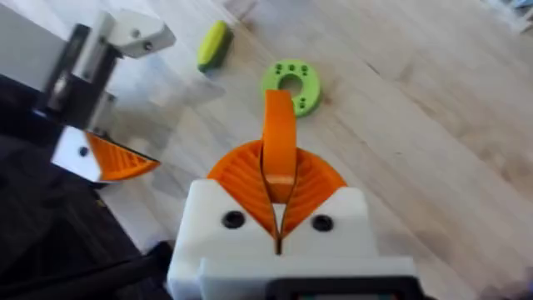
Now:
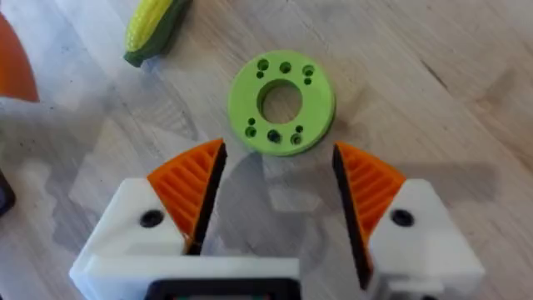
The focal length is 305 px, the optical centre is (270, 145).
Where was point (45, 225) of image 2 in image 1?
[147, 174]
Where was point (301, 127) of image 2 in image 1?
[303, 98]
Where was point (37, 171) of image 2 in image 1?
[140, 143]
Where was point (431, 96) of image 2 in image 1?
[372, 78]
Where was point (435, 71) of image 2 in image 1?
[373, 65]
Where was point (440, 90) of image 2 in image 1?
[377, 75]
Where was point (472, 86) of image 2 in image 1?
[393, 71]
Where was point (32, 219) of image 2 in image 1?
hidden
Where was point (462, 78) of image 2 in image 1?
[387, 68]
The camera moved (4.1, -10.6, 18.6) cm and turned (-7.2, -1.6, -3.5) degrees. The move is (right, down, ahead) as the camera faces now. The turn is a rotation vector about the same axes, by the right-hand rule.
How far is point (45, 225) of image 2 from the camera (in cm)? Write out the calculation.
Match in image 1: (147, 174)
Lens distortion: small
With the camera's turn undone = (147, 174) rotated by (7.2, 1.6, 3.5) degrees = (157, 128)
Shift in x = 157 - 45 = 112 px
Pixels from centre = 157 - 270 = -113 px
Depth = (focal length * move right - pixels from centre * move ahead) / shift = (305 * 4.1 - (-113) * 18.6) / 112 = (1250.5 - (-2101.8)) / 112 = 3352.3 / 112 = 29.9 cm
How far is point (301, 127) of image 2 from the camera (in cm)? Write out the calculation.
Match in image 1: (303, 98)
Lens distortion: small
With the camera's turn undone = (303, 98) rotated by (7.2, 1.6, 3.5) degrees = (317, 60)
Shift in y = 60 - 127 = -67 px
Pixels from centre = 60 - 145 = -85 px
Depth = (focal length * move down - pixels from centre * move ahead) / shift = (305 * (-10.6) - (-85) * 18.6) / (-67) = (-3233 - (-1581)) / (-67) = -1652 / (-67) = 24.7 cm
